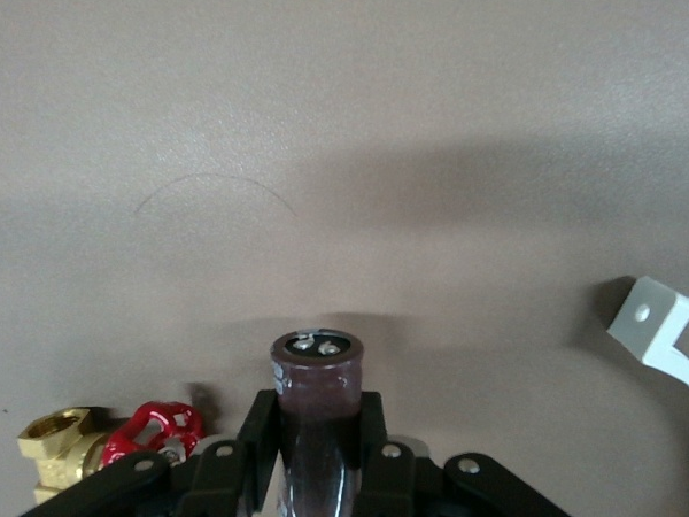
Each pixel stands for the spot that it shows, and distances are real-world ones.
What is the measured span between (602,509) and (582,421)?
42 mm

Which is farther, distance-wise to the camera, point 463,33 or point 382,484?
point 463,33

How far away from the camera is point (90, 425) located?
188mm

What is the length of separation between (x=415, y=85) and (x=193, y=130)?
0.084 meters

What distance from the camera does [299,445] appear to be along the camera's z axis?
137mm

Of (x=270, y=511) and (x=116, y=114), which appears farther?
(x=270, y=511)

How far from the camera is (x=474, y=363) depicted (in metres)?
0.177

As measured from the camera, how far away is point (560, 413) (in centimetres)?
17.7

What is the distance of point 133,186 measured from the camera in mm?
175

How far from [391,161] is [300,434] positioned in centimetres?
9.9

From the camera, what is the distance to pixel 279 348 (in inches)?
5.63

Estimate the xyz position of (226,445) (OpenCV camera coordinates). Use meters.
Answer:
(-0.032, 0.051, 0.120)

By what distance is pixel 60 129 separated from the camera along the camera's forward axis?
6.80 inches

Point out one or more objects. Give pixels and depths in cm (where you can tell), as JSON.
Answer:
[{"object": "brass valve", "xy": [102, 438]}, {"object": "capacitor", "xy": [317, 438], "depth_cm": 13.5}]

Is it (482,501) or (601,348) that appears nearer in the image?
(482,501)

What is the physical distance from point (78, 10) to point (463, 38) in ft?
0.459

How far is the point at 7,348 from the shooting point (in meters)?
0.193

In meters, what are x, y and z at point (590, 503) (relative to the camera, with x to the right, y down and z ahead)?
(0.104, 0.103, 0.184)
